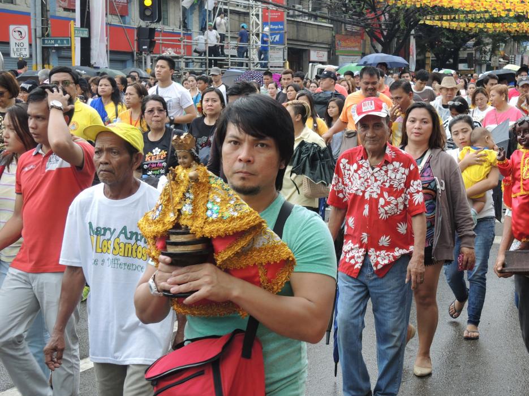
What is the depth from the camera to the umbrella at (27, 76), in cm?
1316.8
